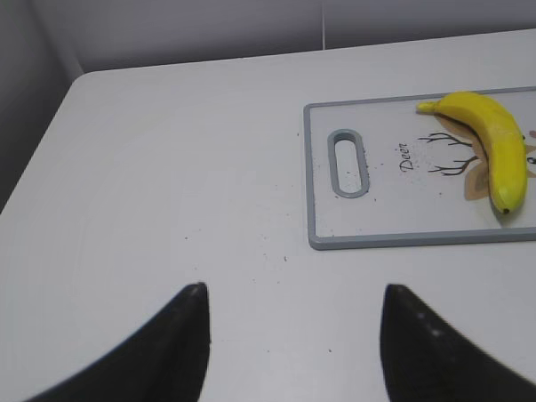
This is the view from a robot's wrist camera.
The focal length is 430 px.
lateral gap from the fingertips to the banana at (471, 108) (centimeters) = 20 to the right
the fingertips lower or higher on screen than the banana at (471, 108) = lower
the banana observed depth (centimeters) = 49
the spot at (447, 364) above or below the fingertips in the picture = below
